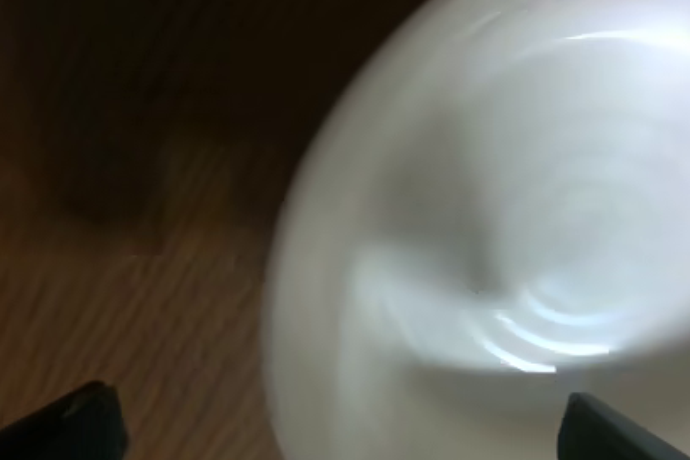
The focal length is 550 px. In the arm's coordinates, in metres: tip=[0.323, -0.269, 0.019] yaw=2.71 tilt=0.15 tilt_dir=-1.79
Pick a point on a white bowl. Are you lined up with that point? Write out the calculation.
White bowl: pixel (558, 235)
Spot straight below the gripper: (337, 355)
Error right in the picture: about 0.044 m
Error up in the picture: about 0.029 m
Picture right, in the arm's axes = (cos(yaw), sin(yaw)) = (cos(2.71), sin(2.71)) = (-0.908, 0.418)
Picture up, in the arm's axes = (-sin(yaw), cos(yaw)) = (-0.418, -0.908)
Move = error right * picture right + error up * picture up = 0.044 * (-0.908, 0.418) + 0.029 * (-0.418, -0.908) = (-0.052, -0.008) m
Target = tip + move = (0.323, -0.269) + (-0.052, -0.008) = (0.271, -0.277) m
Distance to move = sqrt((-0.052)^2 + (-0.008)^2) = 0.053 m
Lined up (within 0.02 m)? 0.053 >= 0.02, so no
